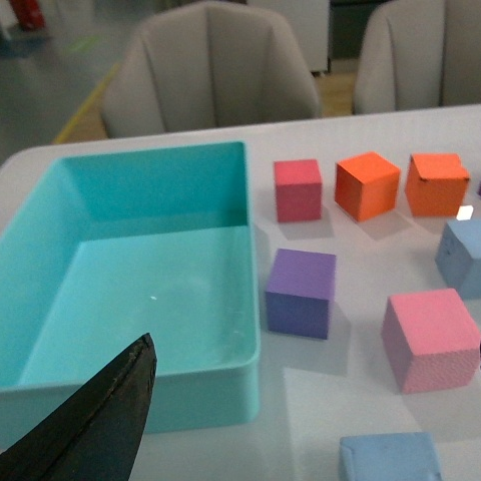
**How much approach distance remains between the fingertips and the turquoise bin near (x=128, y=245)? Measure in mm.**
362 mm

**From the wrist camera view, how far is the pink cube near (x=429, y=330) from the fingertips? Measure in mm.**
239 mm

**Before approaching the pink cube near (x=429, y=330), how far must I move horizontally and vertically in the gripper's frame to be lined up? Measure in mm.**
114 mm right and 140 mm down

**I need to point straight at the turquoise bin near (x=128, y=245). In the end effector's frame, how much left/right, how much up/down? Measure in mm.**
187 mm left and 182 mm down

